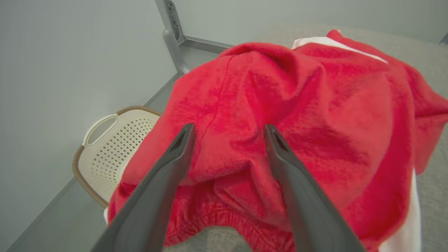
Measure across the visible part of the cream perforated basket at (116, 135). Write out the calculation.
True size ≈ 24.8 cm
Edge pixels: (85, 189), (134, 106)
Apparent size = sqrt((134 - 85)^2 + (189 - 106)^2) = 96 px
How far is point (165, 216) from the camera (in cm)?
6.9
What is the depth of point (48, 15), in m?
0.31
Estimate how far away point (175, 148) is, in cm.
8.7
